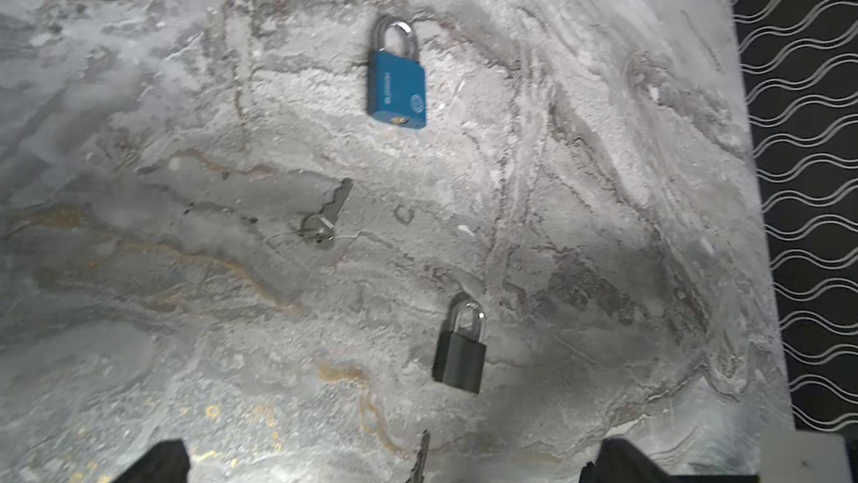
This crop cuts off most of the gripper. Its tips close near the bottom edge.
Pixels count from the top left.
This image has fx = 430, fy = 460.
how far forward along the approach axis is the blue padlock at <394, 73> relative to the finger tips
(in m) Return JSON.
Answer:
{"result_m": 0.196}
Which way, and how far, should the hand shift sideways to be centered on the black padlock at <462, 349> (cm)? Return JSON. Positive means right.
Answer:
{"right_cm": 4.3}
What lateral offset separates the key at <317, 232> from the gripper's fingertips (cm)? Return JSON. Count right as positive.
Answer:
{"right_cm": -3.7}
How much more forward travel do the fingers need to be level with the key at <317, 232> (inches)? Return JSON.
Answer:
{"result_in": 5.2}
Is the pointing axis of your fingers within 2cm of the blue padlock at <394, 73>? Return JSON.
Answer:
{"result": false}
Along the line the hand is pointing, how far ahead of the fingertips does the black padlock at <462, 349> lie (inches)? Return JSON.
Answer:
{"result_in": 5.3}
